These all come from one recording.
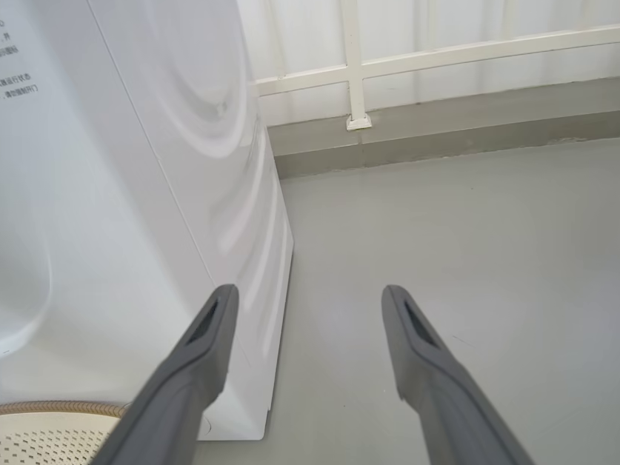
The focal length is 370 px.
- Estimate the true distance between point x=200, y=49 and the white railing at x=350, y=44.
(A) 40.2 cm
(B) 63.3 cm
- (B) 63.3 cm
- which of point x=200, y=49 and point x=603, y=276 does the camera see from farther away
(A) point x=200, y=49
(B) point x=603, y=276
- (B) point x=603, y=276
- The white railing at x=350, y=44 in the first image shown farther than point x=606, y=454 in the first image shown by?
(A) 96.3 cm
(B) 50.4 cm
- (B) 50.4 cm
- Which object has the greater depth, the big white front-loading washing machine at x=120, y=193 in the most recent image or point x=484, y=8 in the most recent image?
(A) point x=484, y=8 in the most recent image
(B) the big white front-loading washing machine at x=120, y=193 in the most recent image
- (A) point x=484, y=8 in the most recent image
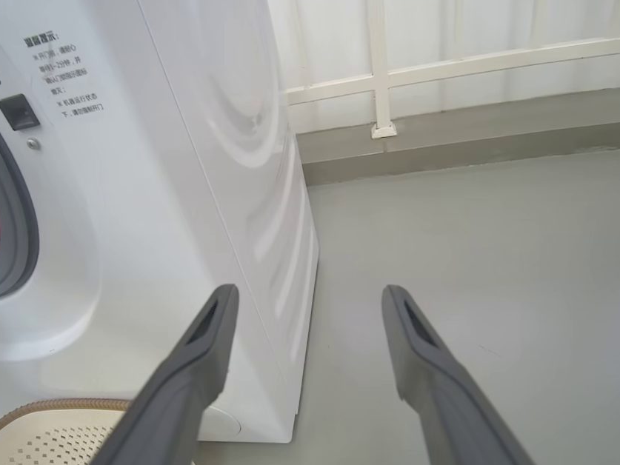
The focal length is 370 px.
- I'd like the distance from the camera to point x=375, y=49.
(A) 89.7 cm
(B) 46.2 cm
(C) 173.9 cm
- (A) 89.7 cm
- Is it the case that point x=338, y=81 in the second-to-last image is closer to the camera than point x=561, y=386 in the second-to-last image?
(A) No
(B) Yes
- (A) No
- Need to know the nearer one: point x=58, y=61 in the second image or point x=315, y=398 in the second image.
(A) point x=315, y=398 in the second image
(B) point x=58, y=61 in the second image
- (B) point x=58, y=61 in the second image
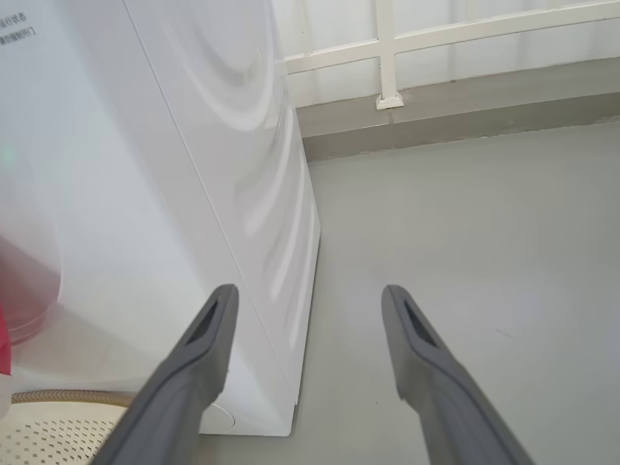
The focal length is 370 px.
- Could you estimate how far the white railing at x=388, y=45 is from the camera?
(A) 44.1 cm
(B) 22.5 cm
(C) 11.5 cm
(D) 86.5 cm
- (D) 86.5 cm
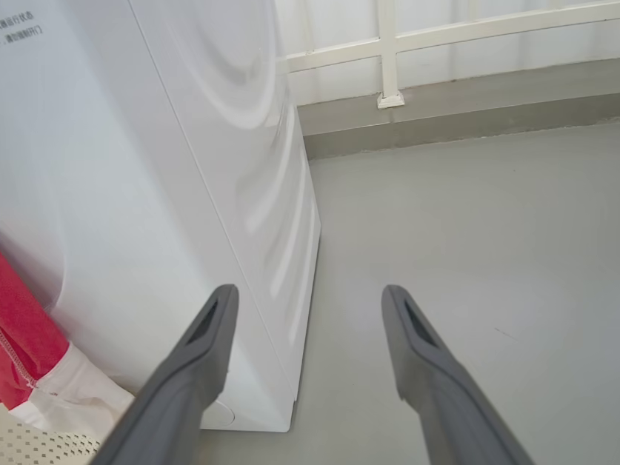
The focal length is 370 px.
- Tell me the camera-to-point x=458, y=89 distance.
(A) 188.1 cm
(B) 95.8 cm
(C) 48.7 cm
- (B) 95.8 cm
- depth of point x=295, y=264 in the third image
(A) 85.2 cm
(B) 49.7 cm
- (B) 49.7 cm
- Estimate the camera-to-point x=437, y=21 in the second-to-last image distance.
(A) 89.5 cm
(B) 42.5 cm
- (A) 89.5 cm
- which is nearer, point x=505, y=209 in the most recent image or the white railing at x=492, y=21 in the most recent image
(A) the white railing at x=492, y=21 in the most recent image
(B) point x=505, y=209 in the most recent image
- (B) point x=505, y=209 in the most recent image
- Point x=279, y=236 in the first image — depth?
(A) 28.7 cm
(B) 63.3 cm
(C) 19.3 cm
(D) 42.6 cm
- (B) 63.3 cm
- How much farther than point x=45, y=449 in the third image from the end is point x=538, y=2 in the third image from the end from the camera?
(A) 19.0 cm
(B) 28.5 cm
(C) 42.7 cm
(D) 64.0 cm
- (C) 42.7 cm
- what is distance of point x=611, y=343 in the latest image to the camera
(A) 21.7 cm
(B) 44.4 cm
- (B) 44.4 cm
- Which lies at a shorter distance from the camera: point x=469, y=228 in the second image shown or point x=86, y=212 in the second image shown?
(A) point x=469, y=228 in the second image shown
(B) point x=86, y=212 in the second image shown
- (B) point x=86, y=212 in the second image shown
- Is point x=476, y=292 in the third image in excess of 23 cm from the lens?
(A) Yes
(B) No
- (A) Yes
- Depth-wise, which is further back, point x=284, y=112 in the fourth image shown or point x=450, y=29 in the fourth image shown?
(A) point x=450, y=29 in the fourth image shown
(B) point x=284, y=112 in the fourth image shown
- (A) point x=450, y=29 in the fourth image shown
